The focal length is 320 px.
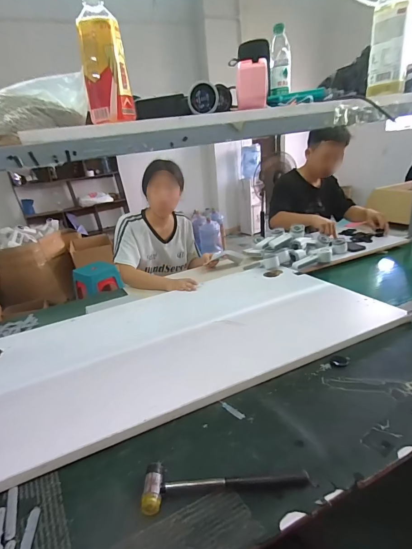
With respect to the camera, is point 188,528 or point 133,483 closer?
point 188,528

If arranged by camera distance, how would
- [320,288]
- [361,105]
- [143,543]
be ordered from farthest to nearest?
1. [320,288]
2. [361,105]
3. [143,543]

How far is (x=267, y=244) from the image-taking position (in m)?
1.431

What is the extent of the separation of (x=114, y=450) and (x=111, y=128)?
0.575 metres

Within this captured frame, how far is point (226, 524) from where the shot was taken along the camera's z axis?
1.435 ft

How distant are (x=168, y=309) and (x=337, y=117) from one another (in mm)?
729

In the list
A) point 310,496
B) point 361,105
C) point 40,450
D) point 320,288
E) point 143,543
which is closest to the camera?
point 143,543

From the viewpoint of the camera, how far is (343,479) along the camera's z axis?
19.35 inches

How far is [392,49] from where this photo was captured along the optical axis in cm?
78.1

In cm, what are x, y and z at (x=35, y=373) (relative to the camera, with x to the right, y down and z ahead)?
(-44.4, 26.0, 80.0)

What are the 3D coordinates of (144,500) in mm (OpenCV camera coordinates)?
(-94, 344, 461)

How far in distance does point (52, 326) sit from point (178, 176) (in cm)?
80.7

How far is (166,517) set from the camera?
45.5 cm

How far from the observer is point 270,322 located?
35.57 inches

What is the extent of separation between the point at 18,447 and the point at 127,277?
0.806 m

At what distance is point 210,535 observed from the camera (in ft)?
1.394

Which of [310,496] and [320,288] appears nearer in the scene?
[310,496]

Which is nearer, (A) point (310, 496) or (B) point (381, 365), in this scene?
(A) point (310, 496)

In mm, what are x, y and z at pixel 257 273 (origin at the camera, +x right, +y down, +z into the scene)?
(202, 0, 1308)

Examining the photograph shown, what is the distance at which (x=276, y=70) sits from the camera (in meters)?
0.975

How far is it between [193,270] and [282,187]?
2.354 feet

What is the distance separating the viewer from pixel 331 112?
2.294 ft

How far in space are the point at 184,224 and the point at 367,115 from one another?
0.952 meters
